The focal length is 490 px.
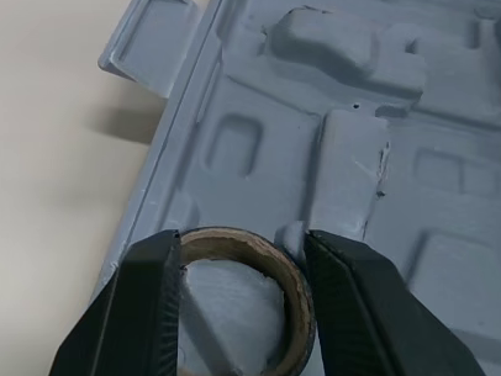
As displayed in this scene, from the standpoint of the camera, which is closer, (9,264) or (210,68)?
(9,264)

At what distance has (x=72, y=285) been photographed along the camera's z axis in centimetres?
11.4

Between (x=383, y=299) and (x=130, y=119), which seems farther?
(x=130, y=119)

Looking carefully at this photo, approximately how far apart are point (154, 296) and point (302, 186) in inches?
2.72

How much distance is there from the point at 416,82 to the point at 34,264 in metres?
0.124

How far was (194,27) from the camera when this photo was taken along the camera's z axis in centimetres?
15.2

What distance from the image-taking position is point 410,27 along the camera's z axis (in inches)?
7.02

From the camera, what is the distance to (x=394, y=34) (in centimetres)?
17.6

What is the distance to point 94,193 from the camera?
0.421 ft

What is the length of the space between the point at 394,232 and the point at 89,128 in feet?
0.297

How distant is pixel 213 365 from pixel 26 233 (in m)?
0.059

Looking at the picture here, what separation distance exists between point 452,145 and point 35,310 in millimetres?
125

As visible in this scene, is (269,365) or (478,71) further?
(478,71)

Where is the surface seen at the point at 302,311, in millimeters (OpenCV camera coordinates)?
(12, 27, 104)

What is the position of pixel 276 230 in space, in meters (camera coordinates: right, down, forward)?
(0.007, 0.011, 0.123)

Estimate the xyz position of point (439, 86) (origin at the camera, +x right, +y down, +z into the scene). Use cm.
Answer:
(6.1, -3.2, 16.2)

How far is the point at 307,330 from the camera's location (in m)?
0.102

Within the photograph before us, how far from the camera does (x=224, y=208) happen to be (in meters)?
0.125

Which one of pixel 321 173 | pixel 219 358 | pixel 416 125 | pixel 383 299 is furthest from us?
pixel 416 125

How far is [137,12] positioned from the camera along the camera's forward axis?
0.455 ft

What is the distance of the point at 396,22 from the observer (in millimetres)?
179

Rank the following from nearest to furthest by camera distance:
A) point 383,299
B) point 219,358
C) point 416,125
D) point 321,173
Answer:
point 383,299 < point 219,358 < point 321,173 < point 416,125
